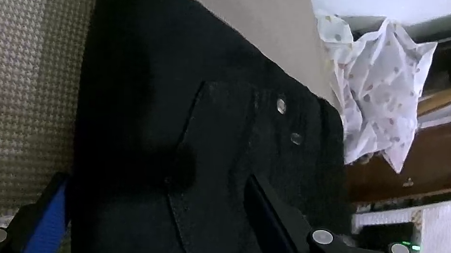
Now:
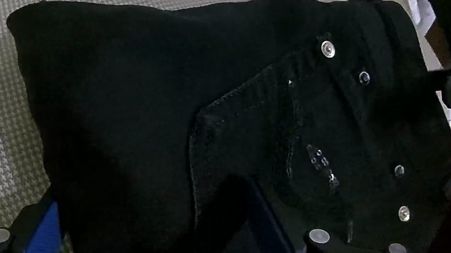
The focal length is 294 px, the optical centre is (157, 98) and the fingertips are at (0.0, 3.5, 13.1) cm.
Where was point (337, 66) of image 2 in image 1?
[283, 121]
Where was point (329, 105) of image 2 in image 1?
[269, 141]
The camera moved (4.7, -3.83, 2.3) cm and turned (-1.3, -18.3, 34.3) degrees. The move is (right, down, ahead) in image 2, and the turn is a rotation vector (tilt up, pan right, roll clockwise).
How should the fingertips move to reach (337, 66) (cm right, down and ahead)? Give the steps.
Match in image 1: (283, 121)
Lens distortion: too large to triangulate
Estimated depth: about 13.5 cm
Right of the camera: about 9.6 cm
Down from the camera: about -1.7 cm
From the fingertips = (right, down, depth) - fingertips = (9.6, -1.7, 13.5) - (0.0, 3.5, 13.1) = (9.6, -5.2, 0.4) cm
Between the fingers? no
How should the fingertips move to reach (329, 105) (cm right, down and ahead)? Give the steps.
Match in image 1: (269, 141)
Lens distortion: too large to triangulate
Estimated depth: about 12.9 cm
Right of the camera: about 8.6 cm
Down from the camera: about 0.4 cm
From the fingertips = (right, down, depth) - fingertips = (8.6, 0.4, 12.9) - (0.0, 3.5, 13.1) = (8.6, -3.1, -0.2) cm
Between the fingers? no
